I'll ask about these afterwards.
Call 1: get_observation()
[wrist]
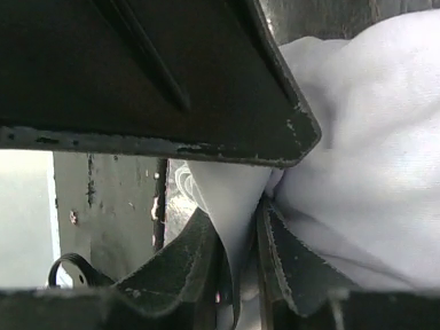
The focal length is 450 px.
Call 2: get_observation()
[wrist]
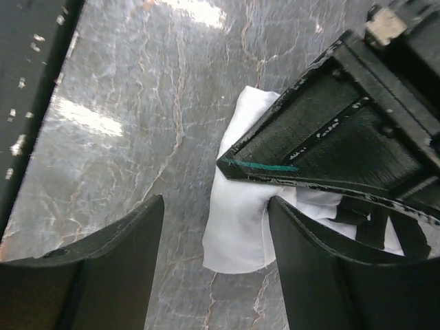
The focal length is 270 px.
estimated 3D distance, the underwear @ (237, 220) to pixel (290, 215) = 0.042 m
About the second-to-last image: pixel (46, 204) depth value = 0.331 m
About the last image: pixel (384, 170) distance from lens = 0.105 m
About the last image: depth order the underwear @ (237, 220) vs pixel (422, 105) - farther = the underwear @ (237, 220)
